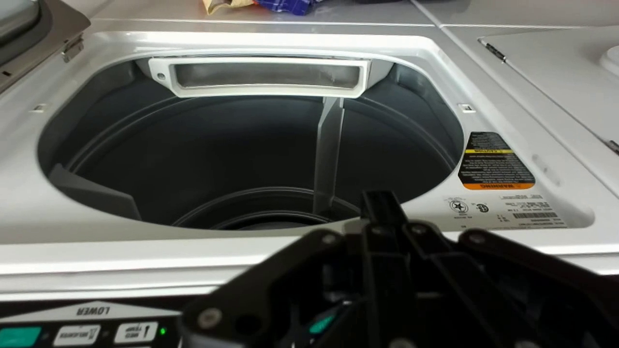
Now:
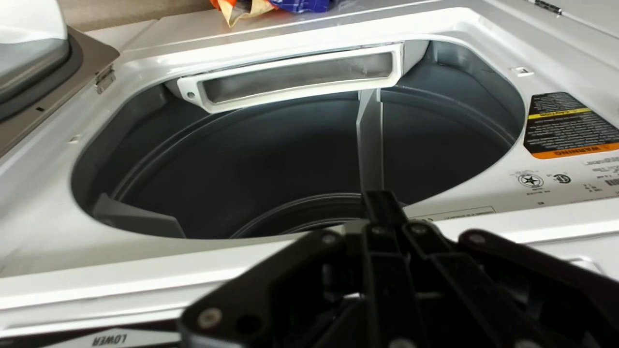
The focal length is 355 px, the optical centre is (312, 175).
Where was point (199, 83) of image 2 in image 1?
[171, 66]
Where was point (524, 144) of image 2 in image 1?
[458, 174]
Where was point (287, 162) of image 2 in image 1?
[246, 152]
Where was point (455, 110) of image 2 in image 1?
[407, 127]
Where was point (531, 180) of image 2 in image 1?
[459, 206]
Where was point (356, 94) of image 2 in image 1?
[321, 98]
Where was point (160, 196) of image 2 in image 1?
[115, 172]
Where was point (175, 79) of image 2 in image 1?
[146, 58]
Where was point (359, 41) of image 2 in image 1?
[331, 51]
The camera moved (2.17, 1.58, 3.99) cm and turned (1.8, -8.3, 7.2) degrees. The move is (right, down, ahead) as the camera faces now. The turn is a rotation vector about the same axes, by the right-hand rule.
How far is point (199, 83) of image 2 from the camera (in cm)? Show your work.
In image 1: (171, 66)
Lens distortion: small
With the camera's turn undone = (171, 66) rotated by (-1.8, 8.3, -7.2) degrees = (217, 97)
Disparity in x = 217 - 199 = 18 px
Pixels from centre = 217 - 312 = -95 px
Depth = (focal length · move right - pixels from centre · move ahead) / disparity = (355 · 2.17 - (-95) · 3.99) / 18 = (770.35 - (-379.05)) / 18 = 1149.4 / 18 = 63.9 cm
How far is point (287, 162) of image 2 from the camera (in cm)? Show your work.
In image 1: (246, 152)
Lens distortion: small
With the camera's turn undone = (246, 152) rotated by (-1.8, 8.3, -7.2) degrees = (296, 169)
Disparity in x = 296 - 287 = 9 px, too small to triangulate
Estimated depth ≈ 88.2 cm
